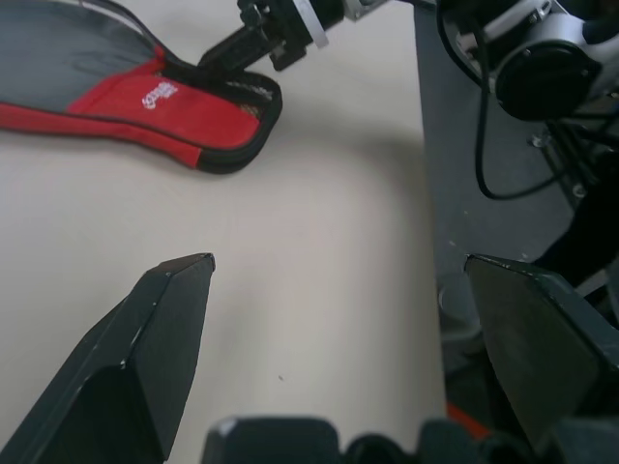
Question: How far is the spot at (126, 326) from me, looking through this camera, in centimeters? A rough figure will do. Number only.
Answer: 6

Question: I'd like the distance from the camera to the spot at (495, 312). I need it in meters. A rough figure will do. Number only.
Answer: 0.09

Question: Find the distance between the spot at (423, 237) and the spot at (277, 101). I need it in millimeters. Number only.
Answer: 158

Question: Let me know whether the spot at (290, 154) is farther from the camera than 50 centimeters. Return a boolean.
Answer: false

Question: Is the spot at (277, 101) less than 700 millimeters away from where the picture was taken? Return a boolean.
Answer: true

